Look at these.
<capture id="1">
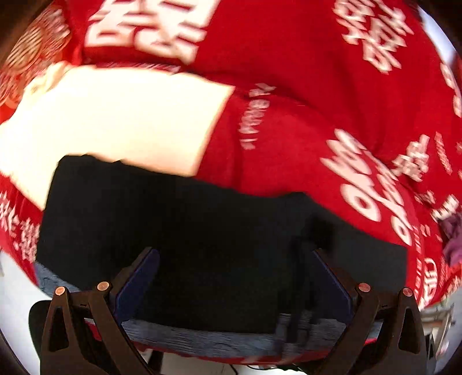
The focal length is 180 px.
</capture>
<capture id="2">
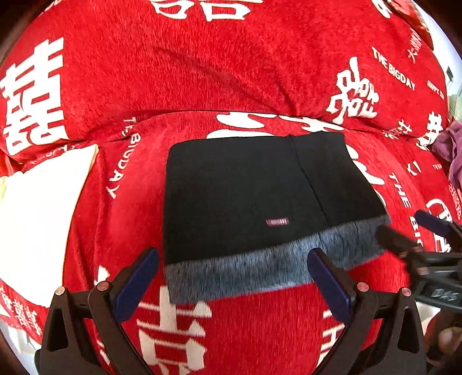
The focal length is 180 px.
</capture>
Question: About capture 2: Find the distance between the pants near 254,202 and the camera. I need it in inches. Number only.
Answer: 6.9

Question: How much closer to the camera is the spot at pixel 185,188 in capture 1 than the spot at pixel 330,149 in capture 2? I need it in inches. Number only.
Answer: 2.0

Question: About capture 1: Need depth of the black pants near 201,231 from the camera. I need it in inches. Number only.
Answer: 6.3

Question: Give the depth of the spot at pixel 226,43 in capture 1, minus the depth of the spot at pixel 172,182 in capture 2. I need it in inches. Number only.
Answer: 3.0

